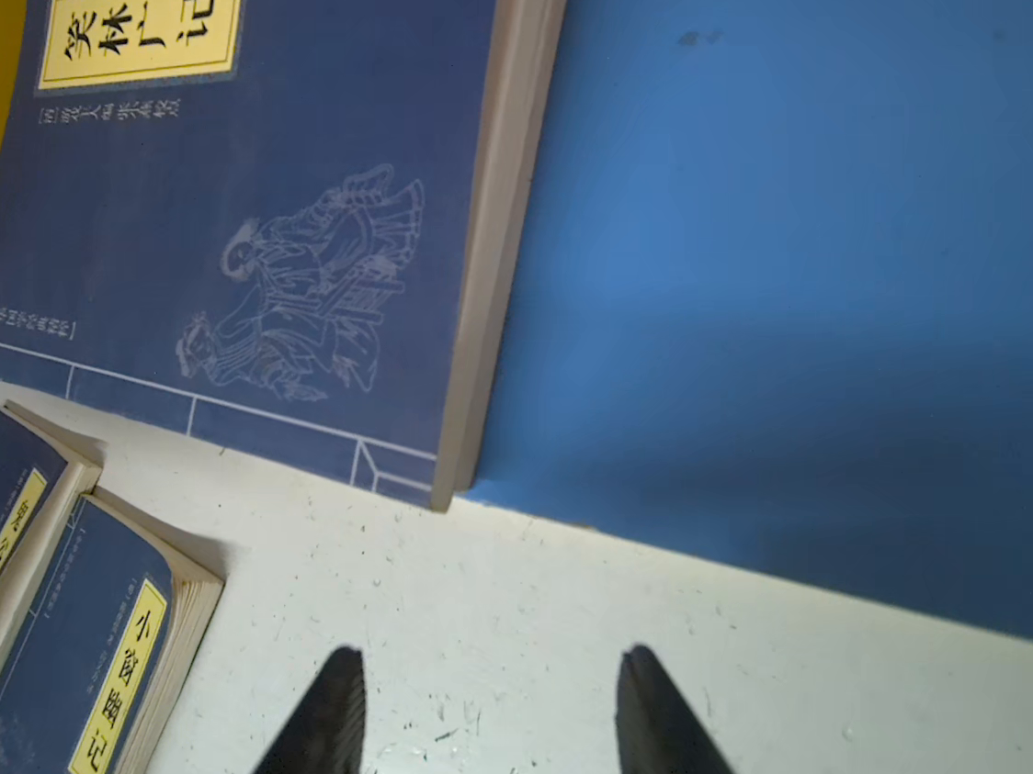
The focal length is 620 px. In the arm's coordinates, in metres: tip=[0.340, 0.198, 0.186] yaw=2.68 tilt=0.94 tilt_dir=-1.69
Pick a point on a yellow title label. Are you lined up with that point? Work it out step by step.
Yellow title label: pixel (36, 479)
Going straight down, the gripper lands at: (666, 626)
Gap right in the image ~ -0.369 m
Gap up in the image ~ 0.075 m
Image right, in the arm's axes = (cos(yaw), sin(yaw)) = (cos(2.68), sin(2.68)) = (-0.895, 0.445)
Image up, in the arm's axes = (-sin(yaw), cos(yaw)) = (-0.445, -0.895)
Move = gap right * image right + gap up * image up = -0.369 * (-0.895, 0.445) + 0.075 * (-0.445, -0.895) = (0.297, -0.231) m
Target = tip + move = (0.340, 0.198) + (0.297, -0.231) = (0.637, -0.033) m
Distance to move = sqrt(0.297**2 + (-0.231)**2) = 0.376 m
Lined up (within 0.02 m)? 0.376 >= 0.02, so no
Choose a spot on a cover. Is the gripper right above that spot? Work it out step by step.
Cover: pixel (213, 269)
Going straight down, the gripper lands at: (666, 626)
Gap right in the image ~ -0.071 m
Gap up in the image ~ 0.080 m
Image right, in the arm's axes = (cos(yaw), sin(yaw)) = (cos(2.68), sin(2.68)) = (-0.895, 0.445)
Image up, in the arm's axes = (-sin(yaw), cos(yaw)) = (-0.445, -0.895)
Move = gap right * image right + gap up * image up = -0.071 * (-0.895, 0.445) + 0.080 * (-0.445, -0.895) = (0.028, -0.103) m
Target = tip + move = (0.340, 0.198) + (0.028, -0.103) = (0.368, 0.095) m
Distance to move = sqrt(0.028**2 + (-0.103)**2) = 0.107 m
Lined up (within 0.02 m)? 0.107 >= 0.02, so no
